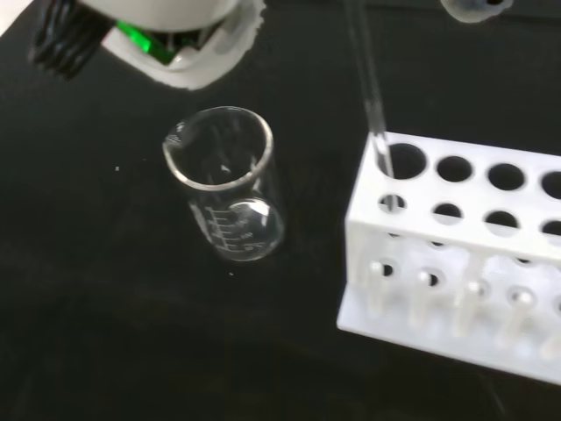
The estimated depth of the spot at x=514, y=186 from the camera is 15.3 inches.
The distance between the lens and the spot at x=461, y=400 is 12.8 inches.
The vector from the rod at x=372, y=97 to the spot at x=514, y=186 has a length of 5.7 inches.
